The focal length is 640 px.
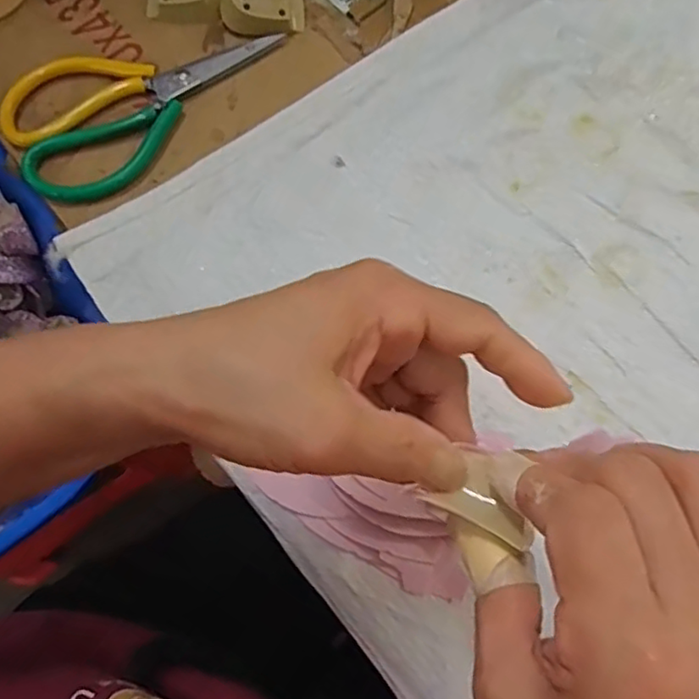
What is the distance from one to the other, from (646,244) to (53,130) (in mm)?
390

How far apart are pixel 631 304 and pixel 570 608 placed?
0.920 ft

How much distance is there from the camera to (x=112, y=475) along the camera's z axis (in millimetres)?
844

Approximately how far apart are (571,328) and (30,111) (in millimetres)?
384

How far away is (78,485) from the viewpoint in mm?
425

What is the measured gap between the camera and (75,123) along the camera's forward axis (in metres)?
0.42

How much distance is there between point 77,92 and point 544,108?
1.027ft

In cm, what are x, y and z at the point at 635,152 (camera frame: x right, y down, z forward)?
(18.5, -12.9, 42.2)

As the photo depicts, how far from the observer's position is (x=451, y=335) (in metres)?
0.21

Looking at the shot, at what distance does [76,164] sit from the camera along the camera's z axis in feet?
1.38

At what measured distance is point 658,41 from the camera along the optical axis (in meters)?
0.43

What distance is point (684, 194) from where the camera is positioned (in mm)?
415

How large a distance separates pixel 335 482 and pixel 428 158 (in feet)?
0.72

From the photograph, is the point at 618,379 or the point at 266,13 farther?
the point at 266,13

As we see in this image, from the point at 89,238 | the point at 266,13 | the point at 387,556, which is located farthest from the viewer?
the point at 266,13

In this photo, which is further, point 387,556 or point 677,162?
point 677,162

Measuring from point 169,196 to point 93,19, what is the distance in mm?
157

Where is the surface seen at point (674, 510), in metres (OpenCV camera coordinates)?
(0.089, 0.044, 0.180)

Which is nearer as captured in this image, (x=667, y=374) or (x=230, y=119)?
(x=667, y=374)

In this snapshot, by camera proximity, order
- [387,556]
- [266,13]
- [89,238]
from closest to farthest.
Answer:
1. [387,556]
2. [89,238]
3. [266,13]

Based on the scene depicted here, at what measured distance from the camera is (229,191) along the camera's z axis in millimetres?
415

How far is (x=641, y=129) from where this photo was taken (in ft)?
1.39

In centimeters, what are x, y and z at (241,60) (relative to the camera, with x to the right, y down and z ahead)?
(-7.5, -20.0, 43.7)
